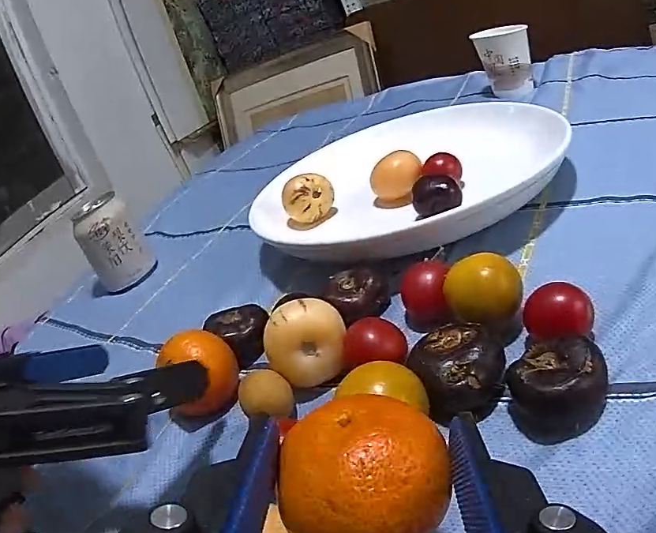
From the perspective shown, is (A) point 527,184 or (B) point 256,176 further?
(B) point 256,176

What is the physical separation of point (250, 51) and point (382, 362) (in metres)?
1.78

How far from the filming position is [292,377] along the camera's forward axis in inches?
9.04

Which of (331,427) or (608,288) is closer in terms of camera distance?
(331,427)

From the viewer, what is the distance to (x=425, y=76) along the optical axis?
1.39 meters

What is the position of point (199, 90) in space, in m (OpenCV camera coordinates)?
(-0.498, -0.677, 1.739)

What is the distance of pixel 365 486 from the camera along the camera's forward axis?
97 millimetres

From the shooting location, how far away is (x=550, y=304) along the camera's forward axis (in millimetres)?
189

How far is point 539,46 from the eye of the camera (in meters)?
1.18

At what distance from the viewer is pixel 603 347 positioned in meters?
0.18

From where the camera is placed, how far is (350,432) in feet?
0.35

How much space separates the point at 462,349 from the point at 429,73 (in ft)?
4.47

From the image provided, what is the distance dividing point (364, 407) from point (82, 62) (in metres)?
1.65

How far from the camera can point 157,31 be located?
1.56m

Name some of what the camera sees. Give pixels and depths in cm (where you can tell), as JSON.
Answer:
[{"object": "drink can", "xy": [114, 244], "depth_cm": 44.4}, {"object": "orange", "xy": [219, 387], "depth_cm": 23.9}, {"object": "white oval plate", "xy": [529, 158]}, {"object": "paper cup", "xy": [503, 58], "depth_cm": 51.8}]

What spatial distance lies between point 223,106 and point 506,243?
162.7 cm

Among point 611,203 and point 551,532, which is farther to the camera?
point 611,203

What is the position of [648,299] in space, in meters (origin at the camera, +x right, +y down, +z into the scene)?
(0.152, 0.013, 0.196)
